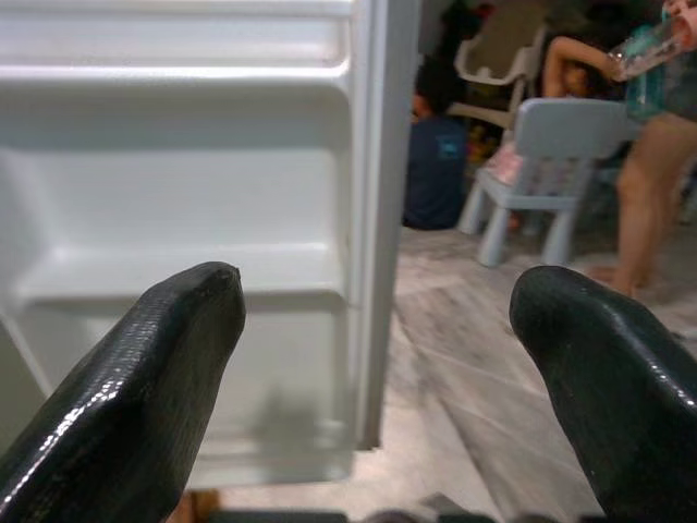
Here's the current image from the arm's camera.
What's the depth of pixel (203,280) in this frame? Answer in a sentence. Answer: That's 8.3 cm.
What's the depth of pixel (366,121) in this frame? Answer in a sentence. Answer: That's 38.0 cm.
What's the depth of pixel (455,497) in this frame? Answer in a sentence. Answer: That's 91.2 cm.
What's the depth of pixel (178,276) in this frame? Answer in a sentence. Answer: That's 8.5 cm.
